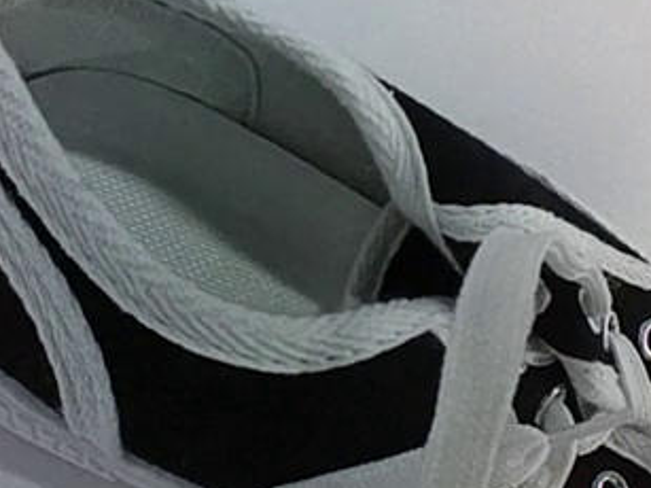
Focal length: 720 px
z offset the spot at (x=45, y=472) from the spot at (x=323, y=393) - 4.1 cm.
farther object (the spot at (x=431, y=198) | the spot at (x=599, y=28)) - The spot at (x=599, y=28).
the spot at (x=107, y=295) or the spot at (x=177, y=136) in front - The spot at (x=107, y=295).
distance camera to the spot at (x=51, y=376) - 9.5 cm.
3D dist the spot at (x=599, y=28) to the spot at (x=177, y=136) - 19.1 cm.
distance from the spot at (x=323, y=393) to the spot at (x=107, y=295) - 3.2 cm.
